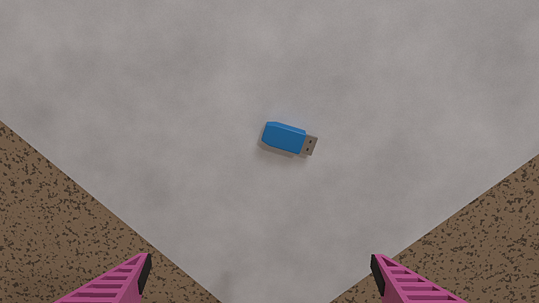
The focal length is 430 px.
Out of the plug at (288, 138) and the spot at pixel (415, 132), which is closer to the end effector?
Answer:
The plug at (288, 138).
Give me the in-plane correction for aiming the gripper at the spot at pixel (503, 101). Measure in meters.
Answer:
Right by 0.165 meters; up by 0.019 meters.
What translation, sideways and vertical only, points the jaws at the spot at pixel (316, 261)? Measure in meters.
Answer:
Right by 0.047 meters; down by 0.116 meters.
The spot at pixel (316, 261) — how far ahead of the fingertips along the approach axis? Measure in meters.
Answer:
0.147 meters.
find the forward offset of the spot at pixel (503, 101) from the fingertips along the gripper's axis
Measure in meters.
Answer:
0.148 meters.
